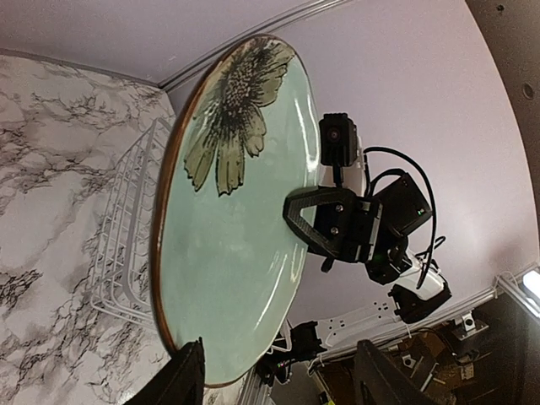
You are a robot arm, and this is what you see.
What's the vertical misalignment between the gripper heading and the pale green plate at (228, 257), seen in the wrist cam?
0.4 cm up
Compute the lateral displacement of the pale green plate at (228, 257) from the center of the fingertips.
2.5 cm to the left
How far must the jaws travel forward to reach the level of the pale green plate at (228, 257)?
5.8 cm
